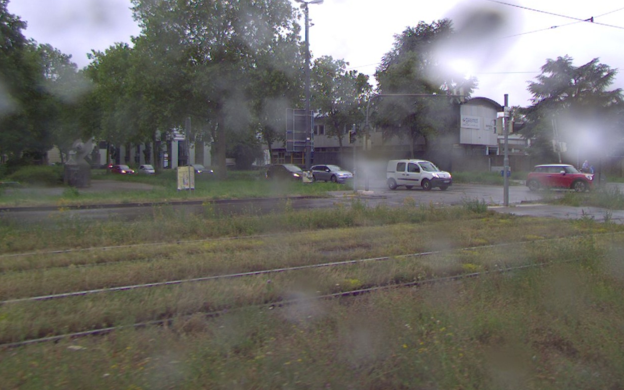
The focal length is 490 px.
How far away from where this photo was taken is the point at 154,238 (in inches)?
373

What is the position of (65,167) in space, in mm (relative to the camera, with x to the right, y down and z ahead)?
(-16592, -1830, 33489)

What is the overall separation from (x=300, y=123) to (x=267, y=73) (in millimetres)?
4839

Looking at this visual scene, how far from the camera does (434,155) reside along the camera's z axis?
209ft

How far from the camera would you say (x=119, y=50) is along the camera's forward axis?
44675 mm

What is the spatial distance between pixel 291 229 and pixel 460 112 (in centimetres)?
5477

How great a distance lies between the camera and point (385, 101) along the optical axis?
5297 cm

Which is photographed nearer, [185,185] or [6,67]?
[185,185]

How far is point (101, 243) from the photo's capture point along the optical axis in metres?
8.66

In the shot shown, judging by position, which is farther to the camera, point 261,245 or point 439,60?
point 439,60

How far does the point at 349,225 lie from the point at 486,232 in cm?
276

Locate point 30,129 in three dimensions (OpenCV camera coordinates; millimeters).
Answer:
(-27745, -6252, 48863)

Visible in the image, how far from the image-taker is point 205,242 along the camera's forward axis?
865 cm

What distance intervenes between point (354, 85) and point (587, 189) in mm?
43795

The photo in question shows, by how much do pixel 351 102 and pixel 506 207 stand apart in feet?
146

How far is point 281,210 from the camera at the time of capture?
39.8 ft

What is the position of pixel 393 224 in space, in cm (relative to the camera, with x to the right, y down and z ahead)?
(177, 61, 1078)

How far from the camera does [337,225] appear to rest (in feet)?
35.3

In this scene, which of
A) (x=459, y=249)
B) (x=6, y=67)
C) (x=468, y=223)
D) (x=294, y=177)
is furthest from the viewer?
(x=294, y=177)

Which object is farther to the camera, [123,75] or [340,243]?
[123,75]

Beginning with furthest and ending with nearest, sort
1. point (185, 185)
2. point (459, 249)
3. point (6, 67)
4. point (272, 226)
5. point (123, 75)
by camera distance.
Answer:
1. point (123, 75)
2. point (6, 67)
3. point (185, 185)
4. point (272, 226)
5. point (459, 249)

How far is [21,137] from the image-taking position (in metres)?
46.0

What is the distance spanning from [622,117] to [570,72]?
1034cm
